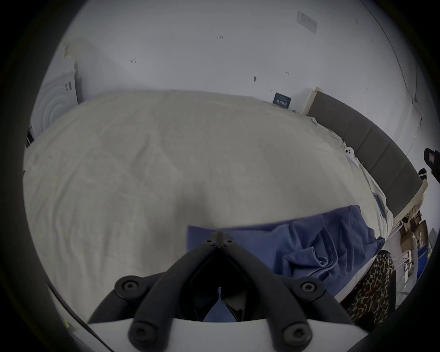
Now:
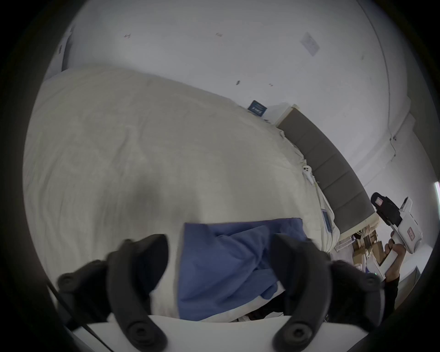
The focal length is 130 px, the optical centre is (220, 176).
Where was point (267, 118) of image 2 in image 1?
[294, 108]
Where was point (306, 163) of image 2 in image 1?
[346, 146]
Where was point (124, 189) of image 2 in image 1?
[143, 193]
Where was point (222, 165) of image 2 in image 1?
[260, 156]
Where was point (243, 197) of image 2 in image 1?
[293, 188]
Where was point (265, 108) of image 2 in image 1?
[290, 99]
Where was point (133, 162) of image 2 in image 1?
[154, 164]
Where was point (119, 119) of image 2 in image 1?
[138, 128]
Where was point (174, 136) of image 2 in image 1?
[200, 133]
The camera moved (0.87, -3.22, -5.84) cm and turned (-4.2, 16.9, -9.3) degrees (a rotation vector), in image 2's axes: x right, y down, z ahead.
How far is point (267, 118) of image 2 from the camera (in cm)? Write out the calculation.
In image 1: (294, 108)
Lens distortion: too large to triangulate
Estimated depth: about 120.6 cm
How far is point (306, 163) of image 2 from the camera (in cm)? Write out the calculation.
In image 1: (346, 146)
Lens distortion: too large to triangulate
Estimated depth: about 85.2 cm
